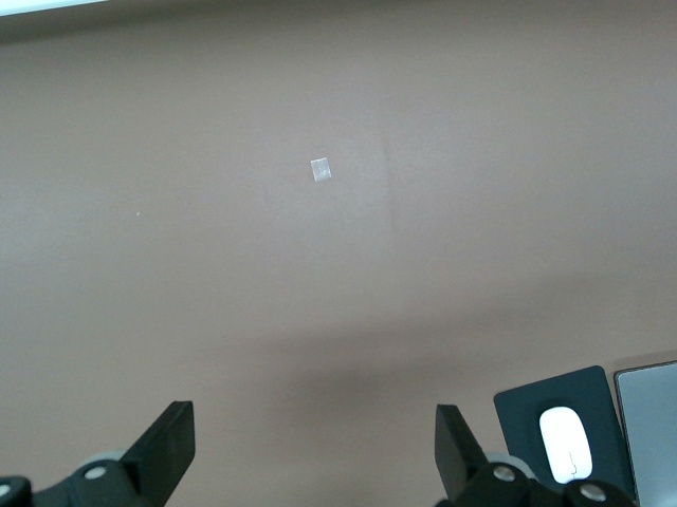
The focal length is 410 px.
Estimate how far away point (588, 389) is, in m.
0.581
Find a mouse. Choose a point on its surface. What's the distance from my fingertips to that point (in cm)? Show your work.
Where the fingertips would meet: at (316, 412), depth ≈ 16.4 cm
Mouse: at (563, 432), depth ≈ 57.1 cm
Ahead = object depth - fingertip depth = 57.1 - 16.4 = 40.7 cm
Right of the fingertips ≈ 32.2 cm
Down from the fingertips ≈ 18.3 cm
Total distance = √(ahead² + right² + down²) = √(40.7² + 32.2² + 18.3²) = 55.0 cm
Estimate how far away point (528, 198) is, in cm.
57.4
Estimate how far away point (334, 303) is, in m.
0.597
